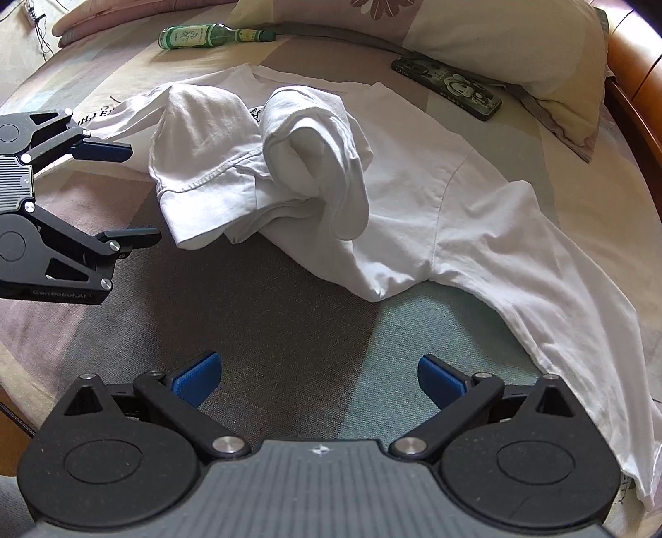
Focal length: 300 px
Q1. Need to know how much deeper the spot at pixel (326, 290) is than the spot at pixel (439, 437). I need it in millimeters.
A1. It's 163 millimetres deeper.

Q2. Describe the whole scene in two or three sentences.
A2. A white long-sleeved garment is bunched up on a bed covered with muted patchwork-colored bedding. A small green bottle and a dark phone-like object lie near the pillow behind it. One black gripper with blue-tipped fingers is in the foreground, and another reaches in from the left.

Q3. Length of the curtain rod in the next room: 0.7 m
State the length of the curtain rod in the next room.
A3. The curtain rod in the next room is 0.7 m long.

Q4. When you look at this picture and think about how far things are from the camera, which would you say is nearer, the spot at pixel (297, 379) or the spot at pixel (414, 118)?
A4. The spot at pixel (297, 379) is closer.

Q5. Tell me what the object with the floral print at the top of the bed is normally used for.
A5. Resting your head while sleeping

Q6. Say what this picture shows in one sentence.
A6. A crumpled white shirt lies on a bed with color-blocked bedding, with black robotic grippers at the left and bottom of the view.

